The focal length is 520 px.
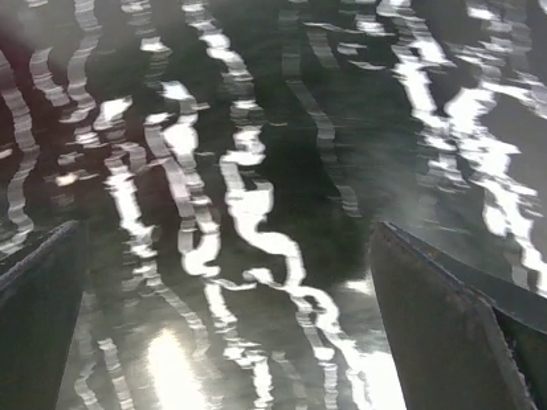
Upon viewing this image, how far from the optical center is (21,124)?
1.073ft

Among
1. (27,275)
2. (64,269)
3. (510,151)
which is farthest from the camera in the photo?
(510,151)

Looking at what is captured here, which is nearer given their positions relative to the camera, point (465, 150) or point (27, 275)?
point (27, 275)

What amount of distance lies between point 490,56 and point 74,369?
1.042ft

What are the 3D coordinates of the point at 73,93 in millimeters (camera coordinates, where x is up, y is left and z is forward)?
(73, 130, 325)

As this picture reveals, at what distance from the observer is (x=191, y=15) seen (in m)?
0.319

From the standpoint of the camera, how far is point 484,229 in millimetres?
308

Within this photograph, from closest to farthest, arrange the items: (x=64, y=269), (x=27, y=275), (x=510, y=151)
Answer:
(x=27, y=275) < (x=64, y=269) < (x=510, y=151)

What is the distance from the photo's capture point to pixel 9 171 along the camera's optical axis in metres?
0.328

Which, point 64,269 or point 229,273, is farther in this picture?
point 229,273

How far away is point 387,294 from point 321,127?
0.602 feet

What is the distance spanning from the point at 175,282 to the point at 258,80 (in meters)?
0.135

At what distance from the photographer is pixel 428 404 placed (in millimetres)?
115

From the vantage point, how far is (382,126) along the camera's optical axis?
1.022 ft

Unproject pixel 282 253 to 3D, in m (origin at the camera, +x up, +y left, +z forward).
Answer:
(-0.029, -0.005, 0.316)

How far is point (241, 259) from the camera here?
318mm

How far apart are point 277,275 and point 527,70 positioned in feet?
0.619

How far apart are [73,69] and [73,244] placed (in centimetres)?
22.7

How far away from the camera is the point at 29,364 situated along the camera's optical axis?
0.352 ft

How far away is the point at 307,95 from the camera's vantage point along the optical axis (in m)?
0.314

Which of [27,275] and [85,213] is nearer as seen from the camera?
[27,275]

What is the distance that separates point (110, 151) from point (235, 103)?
0.280 ft

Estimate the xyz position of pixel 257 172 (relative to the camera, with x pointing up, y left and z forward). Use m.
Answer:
(0.020, 0.010, 0.317)
